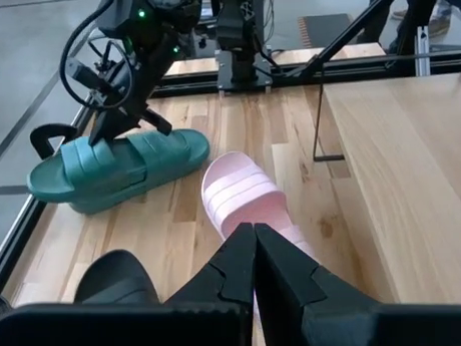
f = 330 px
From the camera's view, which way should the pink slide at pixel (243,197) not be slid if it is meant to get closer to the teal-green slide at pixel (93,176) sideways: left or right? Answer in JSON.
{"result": "right"}
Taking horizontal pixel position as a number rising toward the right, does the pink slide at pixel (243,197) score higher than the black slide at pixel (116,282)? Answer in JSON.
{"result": "yes"}
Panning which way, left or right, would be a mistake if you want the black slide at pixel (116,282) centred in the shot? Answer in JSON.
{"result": "right"}
